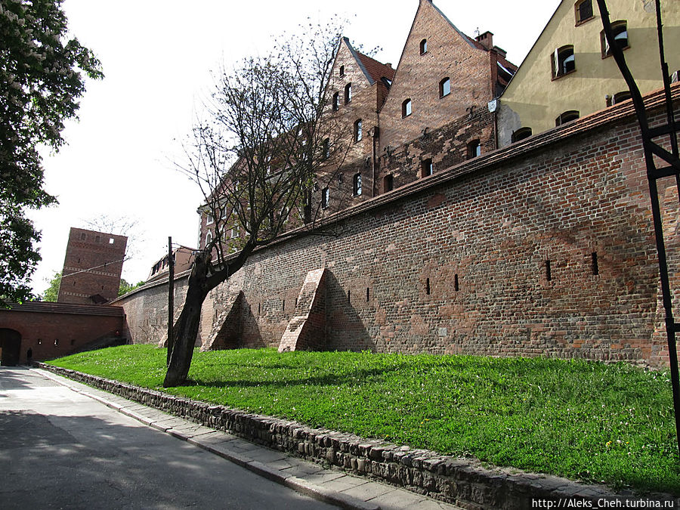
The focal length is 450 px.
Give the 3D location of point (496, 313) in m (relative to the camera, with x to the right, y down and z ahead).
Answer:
(3.53, 1.31, 10.10)

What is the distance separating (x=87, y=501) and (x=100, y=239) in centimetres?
5602

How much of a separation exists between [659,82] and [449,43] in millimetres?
9581

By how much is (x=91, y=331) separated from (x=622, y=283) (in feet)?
135

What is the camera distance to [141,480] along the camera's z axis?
546 cm

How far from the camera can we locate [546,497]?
12.3ft

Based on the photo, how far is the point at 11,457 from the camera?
641 cm

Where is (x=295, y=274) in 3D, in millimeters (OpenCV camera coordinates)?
(-1763, 771, 17609)

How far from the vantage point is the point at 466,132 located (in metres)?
19.0

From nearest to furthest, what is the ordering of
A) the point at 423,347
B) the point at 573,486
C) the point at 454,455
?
the point at 573,486 → the point at 454,455 → the point at 423,347

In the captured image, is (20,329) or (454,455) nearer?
(454,455)

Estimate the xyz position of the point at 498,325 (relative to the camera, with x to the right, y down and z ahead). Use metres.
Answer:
(3.53, 1.57, 10.02)

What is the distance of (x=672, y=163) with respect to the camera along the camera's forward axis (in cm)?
381

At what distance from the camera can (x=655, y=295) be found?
768 centimetres

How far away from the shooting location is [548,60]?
16688 millimetres

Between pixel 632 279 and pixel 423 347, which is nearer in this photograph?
pixel 632 279

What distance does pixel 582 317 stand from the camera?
8609 mm

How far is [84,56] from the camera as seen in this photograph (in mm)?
11586

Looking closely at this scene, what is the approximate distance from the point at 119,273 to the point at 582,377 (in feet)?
186

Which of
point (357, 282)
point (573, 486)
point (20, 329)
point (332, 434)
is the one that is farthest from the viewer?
point (20, 329)

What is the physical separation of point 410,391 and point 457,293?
4014mm

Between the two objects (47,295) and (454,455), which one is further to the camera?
(47,295)

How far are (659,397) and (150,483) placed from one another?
644cm
